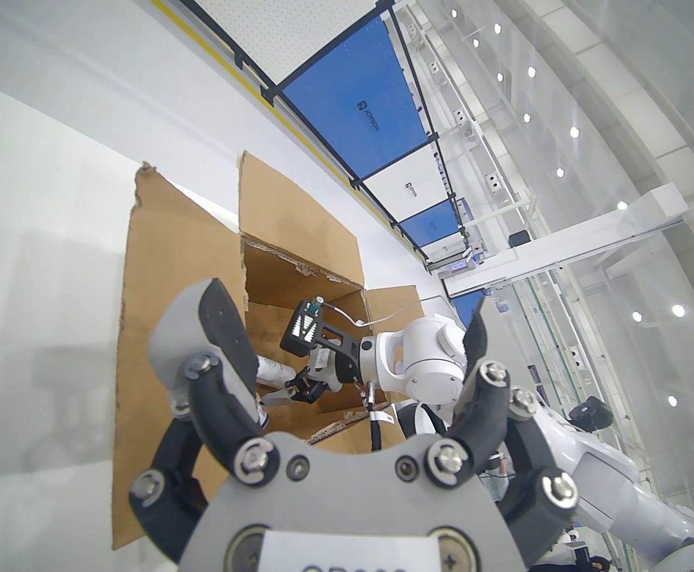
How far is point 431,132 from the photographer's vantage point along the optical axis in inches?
110.23

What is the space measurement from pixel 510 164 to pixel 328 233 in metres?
6.989

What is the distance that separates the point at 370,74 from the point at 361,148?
2.476ft

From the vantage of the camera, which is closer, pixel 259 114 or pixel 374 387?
pixel 374 387

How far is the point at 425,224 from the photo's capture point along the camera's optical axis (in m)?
4.541

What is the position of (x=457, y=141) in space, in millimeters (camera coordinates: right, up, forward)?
(2179, 3076, 5382)

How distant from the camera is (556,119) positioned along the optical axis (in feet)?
16.339

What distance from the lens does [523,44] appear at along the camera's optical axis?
187.26 inches

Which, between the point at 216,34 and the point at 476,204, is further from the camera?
the point at 476,204

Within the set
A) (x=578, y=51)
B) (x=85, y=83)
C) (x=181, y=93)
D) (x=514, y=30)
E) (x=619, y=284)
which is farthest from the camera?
(x=619, y=284)

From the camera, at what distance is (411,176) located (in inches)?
132.22

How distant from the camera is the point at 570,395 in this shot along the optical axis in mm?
5613

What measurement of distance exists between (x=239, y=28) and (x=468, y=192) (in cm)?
505.6

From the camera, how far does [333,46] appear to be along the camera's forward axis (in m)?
1.865

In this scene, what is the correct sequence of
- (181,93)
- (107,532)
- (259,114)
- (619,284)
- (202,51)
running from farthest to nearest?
(619,284) > (259,114) > (202,51) > (181,93) > (107,532)

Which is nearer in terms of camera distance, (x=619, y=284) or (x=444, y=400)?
(x=444, y=400)

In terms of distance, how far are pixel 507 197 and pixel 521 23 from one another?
3.415 metres

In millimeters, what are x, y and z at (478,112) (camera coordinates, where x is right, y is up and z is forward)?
(2902, 4077, 5872)

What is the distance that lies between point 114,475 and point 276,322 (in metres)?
0.388

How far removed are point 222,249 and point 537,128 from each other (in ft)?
24.606

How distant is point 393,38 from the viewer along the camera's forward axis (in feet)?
6.448

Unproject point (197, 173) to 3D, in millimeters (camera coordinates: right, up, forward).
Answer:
(-777, 558, 1247)

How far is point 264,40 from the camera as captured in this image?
5.716ft
